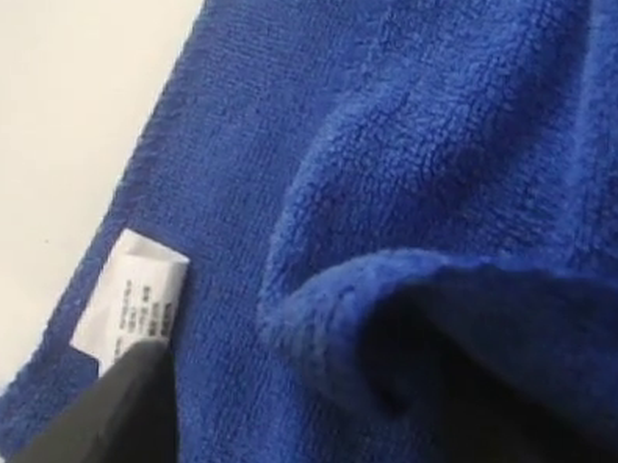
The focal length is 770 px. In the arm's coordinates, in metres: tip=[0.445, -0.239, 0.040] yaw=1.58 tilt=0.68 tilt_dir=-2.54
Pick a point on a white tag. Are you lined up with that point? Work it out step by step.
White tag: pixel (147, 302)
Spot straight below the gripper: (318, 394)
Offset right in the image ≈ -0.037 m
Offset up in the image ≈ 0.015 m
Image right, in the arm's axes = (cos(yaw), sin(yaw)) = (cos(1.58), sin(1.58)) = (-0.009, 1.000)
Image up, in the arm's axes = (-sin(yaw), cos(yaw)) = (-1.000, -0.009)
Move = offset right × image right + offset up × image up = -0.037 × (-0.009, 1.000) + 0.015 × (-1.000, -0.009) = (-0.015, -0.037) m
Target = tip + move = (0.445, -0.239) + (-0.015, -0.037) = (0.430, -0.276) m
Distance to move = √((-0.015)² + (-0.037)²) = 0.040 m
Lined up (within 0.02 m)? 0.040 ≥ 0.02, so no
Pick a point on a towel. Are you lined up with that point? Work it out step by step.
Towel: pixel (501, 85)
Spot straight below the gripper: (318, 394)
Offset right in the image ≈ 0.031 m
Offset up in the image ≈ 0.048 m
Image right, in the arm's axes = (cos(yaw), sin(yaw)) = (cos(1.58), sin(1.58)) = (-0.009, 1.000)
Image up, in the arm's axes = (-sin(yaw), cos(yaw)) = (-1.000, -0.009)
Move = offset right × image right + offset up × image up = 0.031 × (-0.009, 1.000) + 0.048 × (-1.000, -0.009) = (-0.048, 0.031) m
Target = tip + move = (0.445, -0.239) + (-0.048, 0.031) = (0.397, -0.208) m
Distance to move = √((-0.048)² + 0.031²) = 0.057 m
Lined up (within 0.02 m)? 0.057 ≥ 0.02, so no
